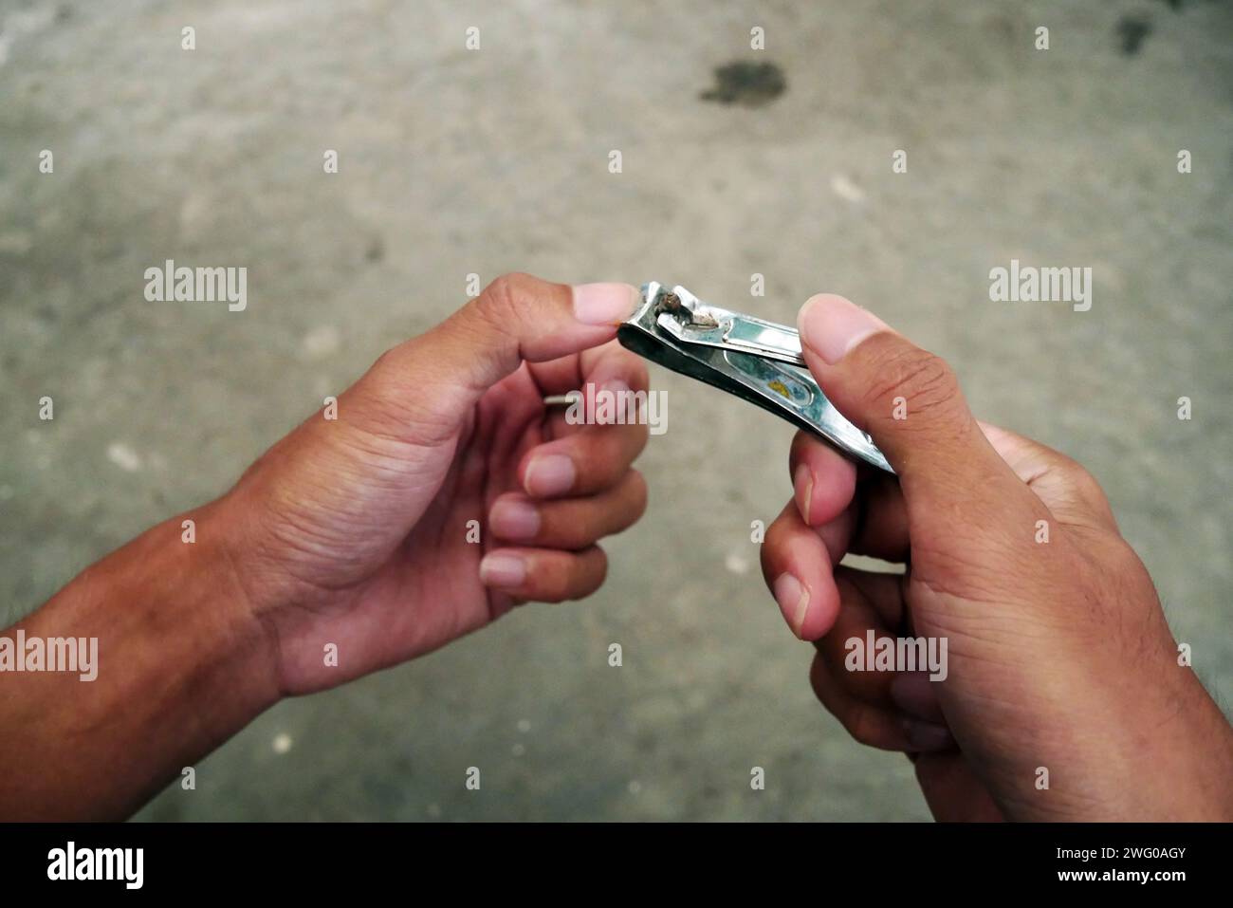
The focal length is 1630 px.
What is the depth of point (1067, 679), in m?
0.331
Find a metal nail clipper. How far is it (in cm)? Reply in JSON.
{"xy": [740, 362], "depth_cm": 37.5}
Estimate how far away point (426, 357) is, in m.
0.376
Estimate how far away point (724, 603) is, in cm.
49.2
